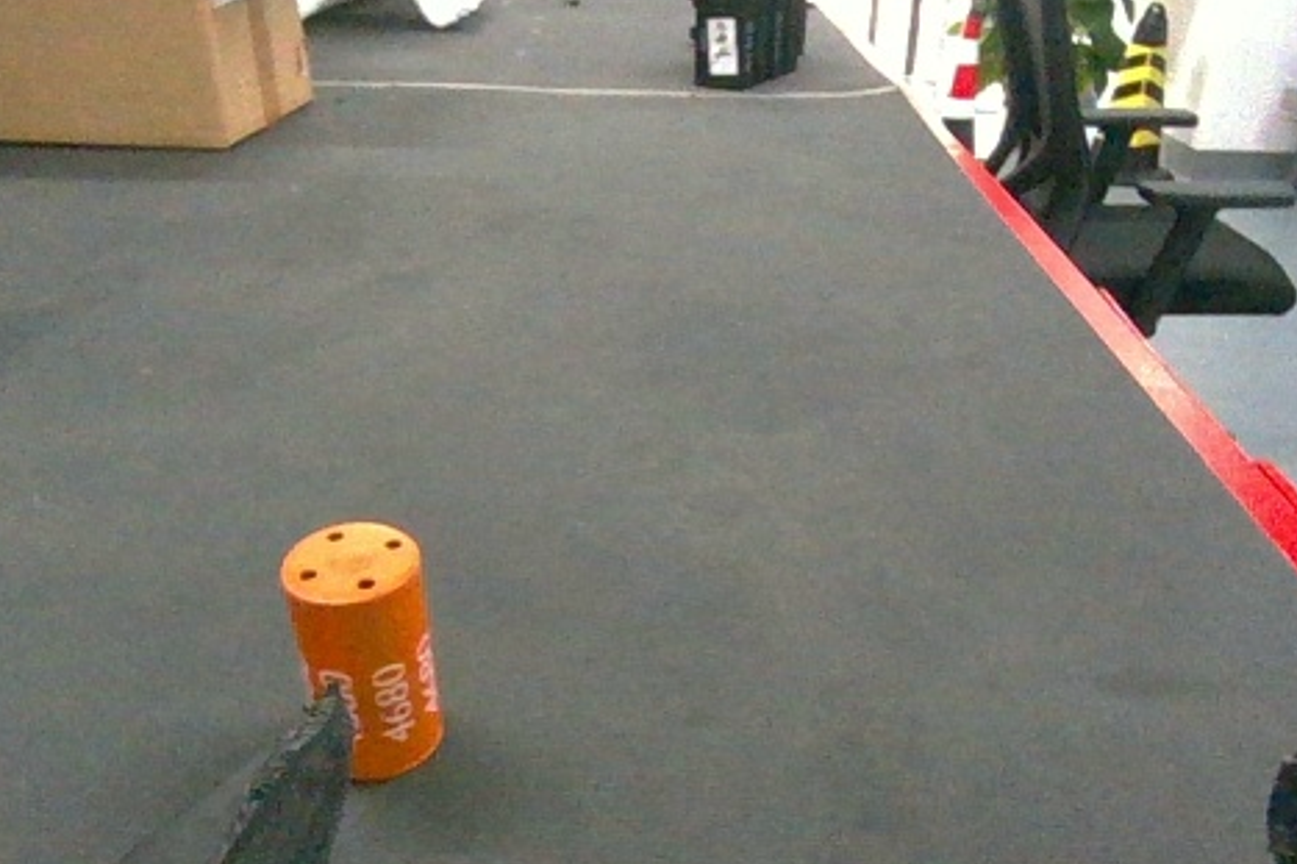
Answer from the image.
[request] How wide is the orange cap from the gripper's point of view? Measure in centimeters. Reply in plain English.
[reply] Roughly 4.0 cm.
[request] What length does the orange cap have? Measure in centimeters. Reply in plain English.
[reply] Roughly 8.8 cm.
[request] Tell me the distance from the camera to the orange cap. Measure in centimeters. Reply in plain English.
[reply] Roughly 35.6 cm from the viewpoint.
